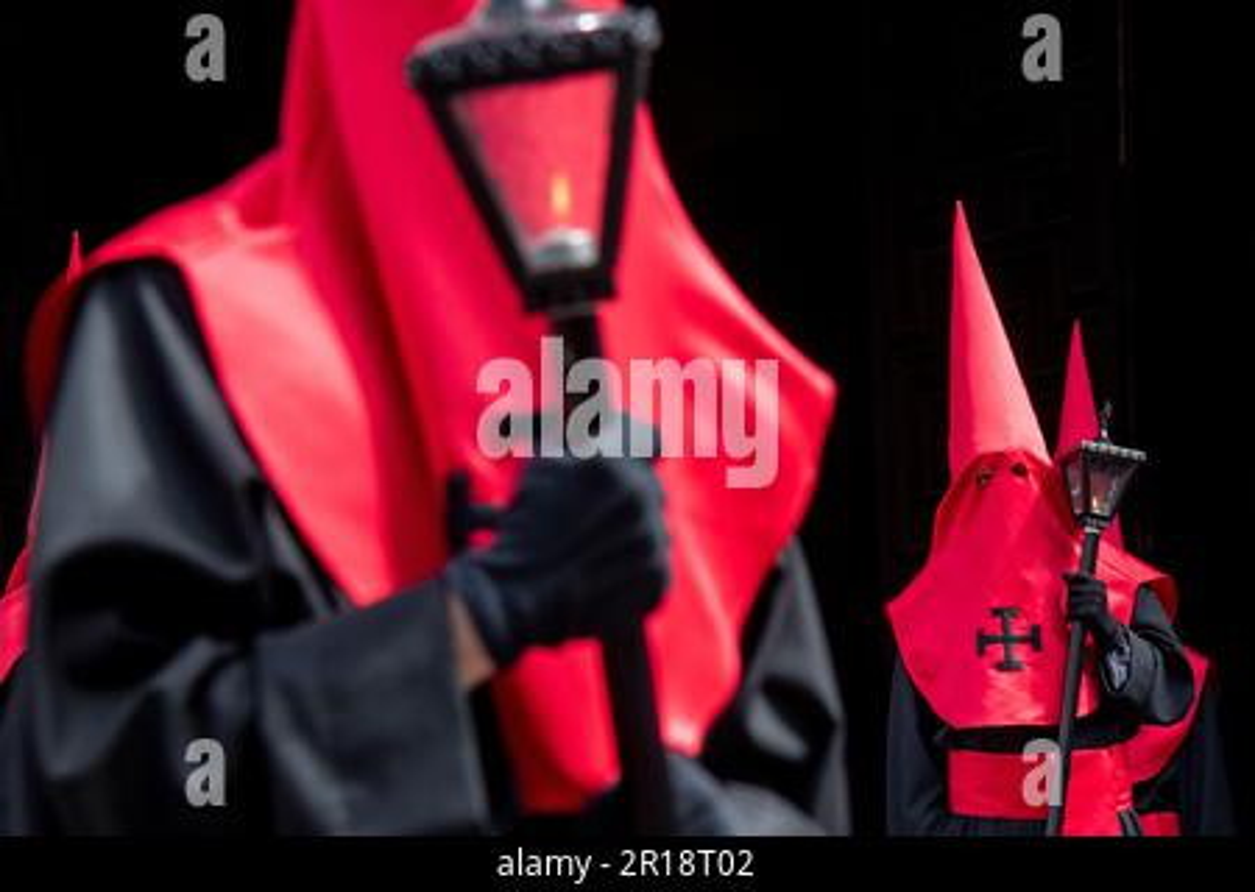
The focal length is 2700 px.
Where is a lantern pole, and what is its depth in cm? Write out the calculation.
Pixel: (1091, 570)
Endpoints: (1052, 832), (1108, 402)
Apparent size = √((1108 - 1052)² + (832 - 402)²) = 434 px
Physical size ≈ 77.0 cm
Distance = focal length × physical size / apparent size = 2700 × 77.0 / 434 = 479.0 cm
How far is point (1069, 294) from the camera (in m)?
6.02
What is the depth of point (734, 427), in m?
2.88
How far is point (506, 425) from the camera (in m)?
2.77
